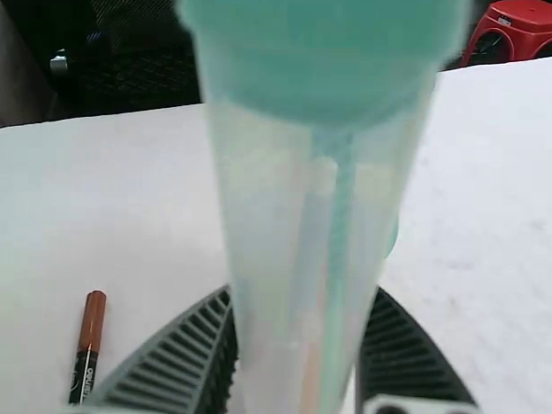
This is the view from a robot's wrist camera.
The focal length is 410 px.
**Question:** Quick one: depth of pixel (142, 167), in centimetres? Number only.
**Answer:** 33.8

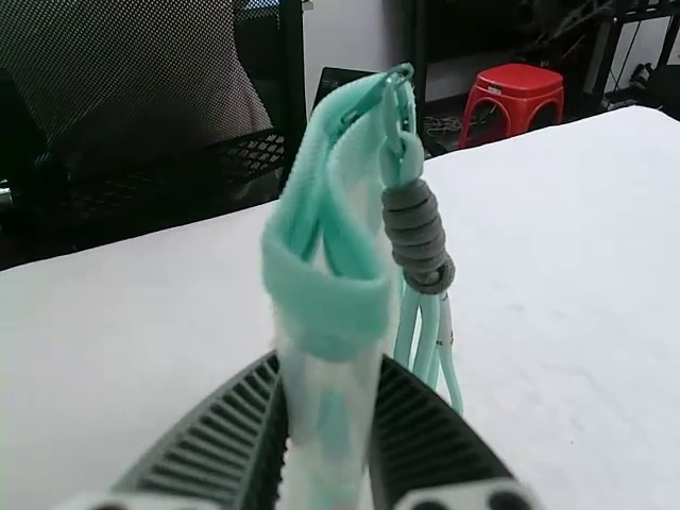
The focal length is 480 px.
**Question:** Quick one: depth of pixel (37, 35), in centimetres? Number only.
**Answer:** 58.1

